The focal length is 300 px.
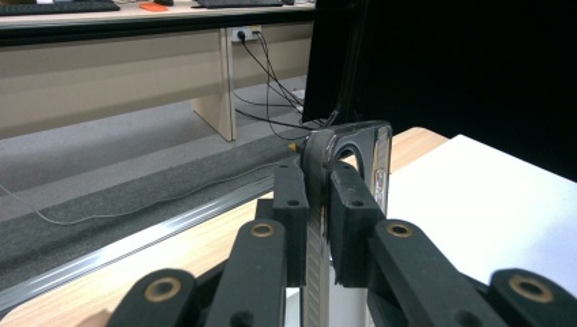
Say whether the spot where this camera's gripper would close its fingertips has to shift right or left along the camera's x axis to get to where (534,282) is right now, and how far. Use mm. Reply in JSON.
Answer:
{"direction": "right", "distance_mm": 37}

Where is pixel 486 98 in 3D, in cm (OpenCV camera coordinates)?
(69.9, -22.9, 103.4)

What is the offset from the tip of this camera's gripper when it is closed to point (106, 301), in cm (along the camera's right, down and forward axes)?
(-21.3, 14.7, 21.4)

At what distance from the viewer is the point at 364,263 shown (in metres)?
0.079

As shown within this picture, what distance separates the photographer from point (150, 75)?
1.384 meters

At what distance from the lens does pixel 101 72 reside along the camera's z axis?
126.0cm

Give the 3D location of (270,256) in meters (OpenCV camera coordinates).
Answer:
(-0.004, 0.019, 0.062)

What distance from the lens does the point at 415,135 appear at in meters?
0.675

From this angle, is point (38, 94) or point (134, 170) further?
point (134, 170)

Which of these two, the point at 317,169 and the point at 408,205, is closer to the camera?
the point at 317,169

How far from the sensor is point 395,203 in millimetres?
451

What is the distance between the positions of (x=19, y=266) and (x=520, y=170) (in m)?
1.574

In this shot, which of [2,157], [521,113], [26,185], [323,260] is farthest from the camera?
[2,157]

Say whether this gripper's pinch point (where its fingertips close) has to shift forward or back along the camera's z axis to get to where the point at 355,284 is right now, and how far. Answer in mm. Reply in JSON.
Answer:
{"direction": "back", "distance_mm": 33}

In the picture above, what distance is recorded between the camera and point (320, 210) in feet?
0.319

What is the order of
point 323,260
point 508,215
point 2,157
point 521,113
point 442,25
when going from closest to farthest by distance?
point 323,260
point 508,215
point 521,113
point 442,25
point 2,157

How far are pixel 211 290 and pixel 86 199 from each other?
1.627m

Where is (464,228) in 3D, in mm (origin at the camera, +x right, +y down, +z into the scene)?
(250, 91, 415)

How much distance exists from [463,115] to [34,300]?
128.1 centimetres

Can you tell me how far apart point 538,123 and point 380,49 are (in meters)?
0.673

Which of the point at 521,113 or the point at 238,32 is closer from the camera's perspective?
the point at 521,113

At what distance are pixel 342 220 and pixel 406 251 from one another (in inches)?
0.77

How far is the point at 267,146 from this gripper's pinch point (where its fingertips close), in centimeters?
171.6

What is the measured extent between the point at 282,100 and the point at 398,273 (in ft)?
7.716

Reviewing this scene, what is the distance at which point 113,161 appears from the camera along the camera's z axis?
1640mm

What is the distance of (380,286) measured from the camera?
70 mm

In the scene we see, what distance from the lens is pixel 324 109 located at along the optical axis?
165.2 centimetres
